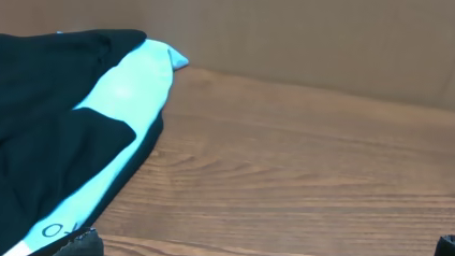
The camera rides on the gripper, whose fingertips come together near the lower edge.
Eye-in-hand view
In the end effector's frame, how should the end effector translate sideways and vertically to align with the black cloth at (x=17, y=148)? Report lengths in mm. The alignment correction needed for the black cloth at (x=17, y=148) in the gripper's frame is 215 millimeters to the left and 76 millimeters down.
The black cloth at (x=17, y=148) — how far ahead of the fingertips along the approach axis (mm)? Counting only the direction the gripper points, the black cloth at (x=17, y=148) is ahead of the jaw tips by 184 millimeters.
